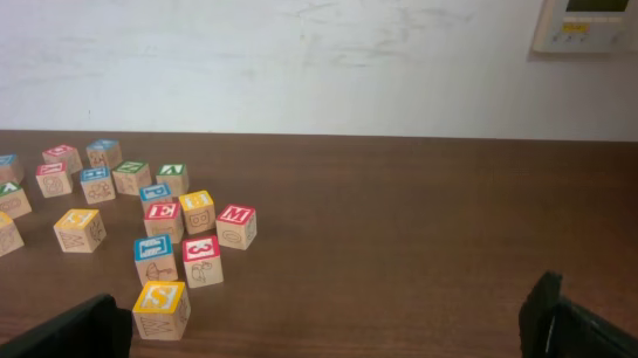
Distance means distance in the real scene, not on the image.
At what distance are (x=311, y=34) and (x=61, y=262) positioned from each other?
0.430 m

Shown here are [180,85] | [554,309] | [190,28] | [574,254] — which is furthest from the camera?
[180,85]

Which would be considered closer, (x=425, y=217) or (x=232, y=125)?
(x=425, y=217)

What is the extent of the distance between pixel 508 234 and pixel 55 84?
0.677 meters

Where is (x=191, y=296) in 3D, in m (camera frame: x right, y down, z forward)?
(-0.109, 0.100, 0.319)

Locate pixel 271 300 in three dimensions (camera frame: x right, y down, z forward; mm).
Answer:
(-41, 103, 320)

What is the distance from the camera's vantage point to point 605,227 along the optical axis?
434mm

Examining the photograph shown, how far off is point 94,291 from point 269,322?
6.21 inches

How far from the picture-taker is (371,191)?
483 millimetres

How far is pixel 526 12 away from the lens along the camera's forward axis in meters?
0.555

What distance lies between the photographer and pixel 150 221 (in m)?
0.366

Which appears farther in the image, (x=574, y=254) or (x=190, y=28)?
(x=190, y=28)

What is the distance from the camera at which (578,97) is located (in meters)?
0.621

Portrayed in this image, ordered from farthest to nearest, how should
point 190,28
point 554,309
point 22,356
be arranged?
point 190,28 → point 554,309 → point 22,356

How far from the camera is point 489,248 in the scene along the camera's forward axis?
393mm

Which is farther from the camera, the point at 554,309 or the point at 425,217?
the point at 425,217

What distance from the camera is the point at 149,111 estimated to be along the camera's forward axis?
610mm

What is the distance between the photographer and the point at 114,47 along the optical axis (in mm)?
558

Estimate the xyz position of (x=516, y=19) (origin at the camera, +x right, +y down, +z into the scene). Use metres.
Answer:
(0.288, -0.233, 0.559)

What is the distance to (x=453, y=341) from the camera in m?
0.293

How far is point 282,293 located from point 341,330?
61mm

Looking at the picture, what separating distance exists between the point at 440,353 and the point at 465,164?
1.110 ft

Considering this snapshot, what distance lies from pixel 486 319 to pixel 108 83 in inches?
23.77
